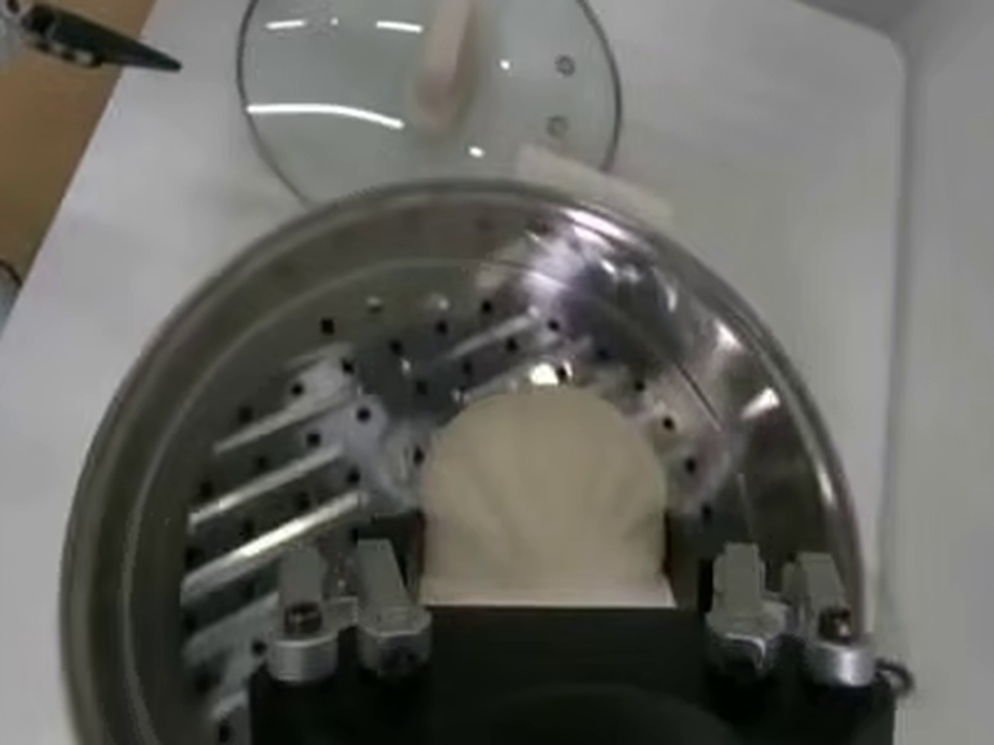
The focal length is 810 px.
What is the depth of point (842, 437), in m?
0.58
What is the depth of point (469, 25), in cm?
54.6
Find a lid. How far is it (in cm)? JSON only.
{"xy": [427, 60], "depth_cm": 52.5}
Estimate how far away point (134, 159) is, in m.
0.54
